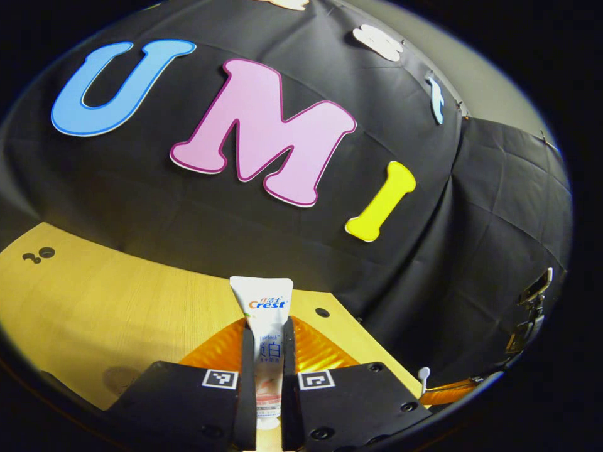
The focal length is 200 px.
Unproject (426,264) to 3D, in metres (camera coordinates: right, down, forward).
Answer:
(0.562, 0.185, 0.758)

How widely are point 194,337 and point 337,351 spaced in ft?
1.158

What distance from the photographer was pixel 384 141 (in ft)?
1.675

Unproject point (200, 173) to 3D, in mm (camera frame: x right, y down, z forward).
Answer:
(-203, -126, 363)

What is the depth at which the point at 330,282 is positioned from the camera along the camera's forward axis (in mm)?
689

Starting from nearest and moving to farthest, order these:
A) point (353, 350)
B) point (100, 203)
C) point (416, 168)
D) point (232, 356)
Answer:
1. point (232, 356)
2. point (100, 203)
3. point (353, 350)
4. point (416, 168)

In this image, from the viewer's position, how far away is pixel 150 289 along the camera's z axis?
345 millimetres

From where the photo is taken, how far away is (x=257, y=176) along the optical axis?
41.5 centimetres

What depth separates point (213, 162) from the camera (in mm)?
360

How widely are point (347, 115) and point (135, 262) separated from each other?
0.704 m

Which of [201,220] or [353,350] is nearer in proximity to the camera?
[201,220]

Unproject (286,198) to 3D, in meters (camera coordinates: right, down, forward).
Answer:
(-0.034, -0.075, 0.469)

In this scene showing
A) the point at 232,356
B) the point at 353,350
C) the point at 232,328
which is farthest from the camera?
the point at 353,350

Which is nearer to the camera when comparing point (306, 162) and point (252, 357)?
point (252, 357)

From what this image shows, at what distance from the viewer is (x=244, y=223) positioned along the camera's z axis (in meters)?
0.466

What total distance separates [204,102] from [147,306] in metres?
0.493

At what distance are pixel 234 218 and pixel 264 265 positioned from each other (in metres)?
0.192

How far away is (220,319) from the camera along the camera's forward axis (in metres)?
0.385

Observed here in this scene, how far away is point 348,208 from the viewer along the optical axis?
55.9 cm

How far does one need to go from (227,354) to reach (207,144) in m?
0.395

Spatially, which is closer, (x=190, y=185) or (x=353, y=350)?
(x=190, y=185)

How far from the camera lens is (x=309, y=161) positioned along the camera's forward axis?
1.470 feet

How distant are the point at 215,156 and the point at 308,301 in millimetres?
562
